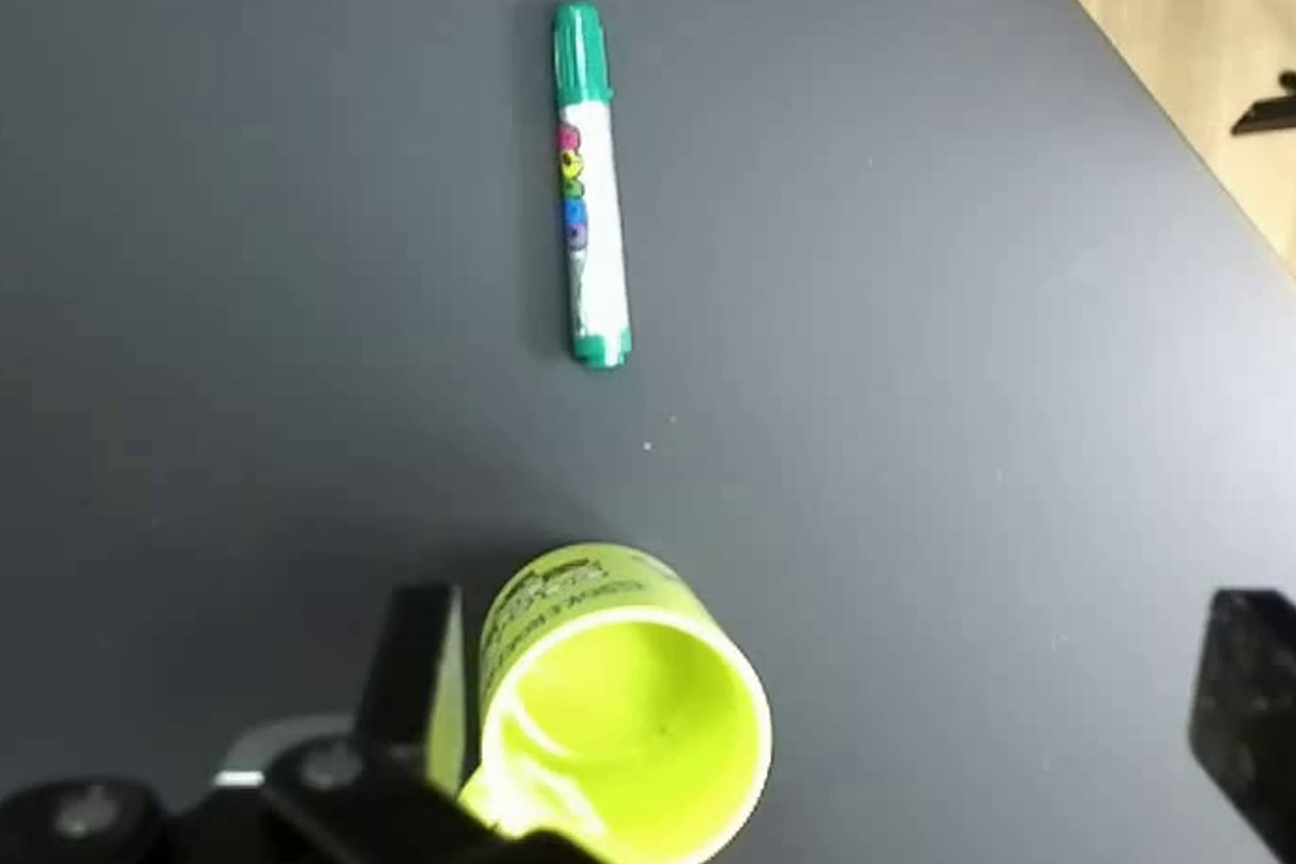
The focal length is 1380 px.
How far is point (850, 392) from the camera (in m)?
0.492
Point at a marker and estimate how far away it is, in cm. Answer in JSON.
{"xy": [584, 92], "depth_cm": 45.2}
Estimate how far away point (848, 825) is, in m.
0.519
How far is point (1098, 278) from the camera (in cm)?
49.4
